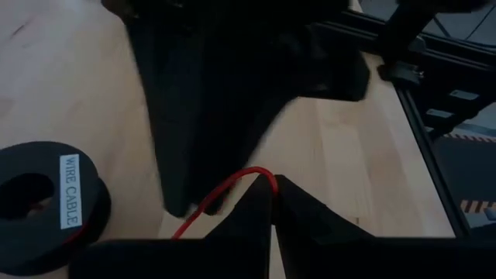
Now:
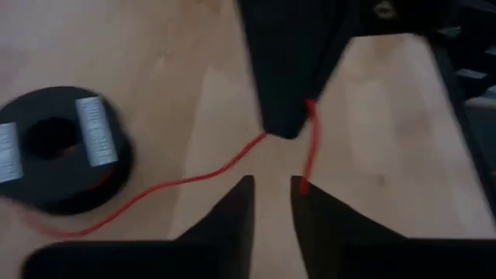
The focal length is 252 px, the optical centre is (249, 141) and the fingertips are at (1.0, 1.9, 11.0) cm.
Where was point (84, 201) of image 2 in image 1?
[56, 258]
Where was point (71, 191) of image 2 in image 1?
[39, 252]
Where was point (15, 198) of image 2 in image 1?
out of view
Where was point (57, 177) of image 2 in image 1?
[26, 239]
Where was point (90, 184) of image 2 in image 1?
[59, 243]
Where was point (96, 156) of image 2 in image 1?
[66, 218]
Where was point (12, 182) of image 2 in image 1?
out of view
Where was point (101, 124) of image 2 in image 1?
[75, 182]
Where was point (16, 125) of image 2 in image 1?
out of view
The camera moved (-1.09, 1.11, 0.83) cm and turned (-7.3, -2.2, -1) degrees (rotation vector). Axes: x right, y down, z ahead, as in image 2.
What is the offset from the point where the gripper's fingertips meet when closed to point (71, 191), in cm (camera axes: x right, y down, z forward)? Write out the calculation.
Same point in image 1: (39, 252)
Lens distortion: small
Without the rotation = (39, 252) rotated by (7.3, 2.2, 1) degrees = (62, 210)
Disparity in y = 210 - 191 = 19 px
Pixels from centre = 210 - 141 = 69 px
Depth = (focal length * move down - pixels from centre * move ahead) / disparity = (252 * 1.11 - 69 * 0.83) / 19 = (279.72 - 57.27) / 19 = 222.45 / 19 = 11.7 cm
Right of the camera = (x - centre x) * depth / focal length = (71 - 249) * 11.7 / 252 = -8.3 cm
Down from the camera = (y - centre y) * depth / focal length = (191 - 141) * 11.7 / 252 = 2.3 cm
From the fingertips = (right, down, depth) - fingertips = (-8.3, 2.3, 11.7) - (1.0, 1.9, 11.0) = (-9.3, 0.4, 0.7) cm
Between the fingers? no
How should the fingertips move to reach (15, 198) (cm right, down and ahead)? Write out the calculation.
Same point in image 1: out of view, so can't triangulate
Depth by eye ≈ 11.3 cm
Right of the camera = (x - centre x) * depth / focal length = (15 - 249) * 11.3 / 252 = -10.5 cm
Down from the camera = (y - centre y) * depth / focal length = (198 - 141) * 11.3 / 252 = 2.6 cm
From the fingertips = (right, down, depth) - fingertips = (-10.5, 2.6, 11.3) - (1.0, 1.9, 11.0) = (-11.5, 0.7, 0.3) cm
Between the fingers? no
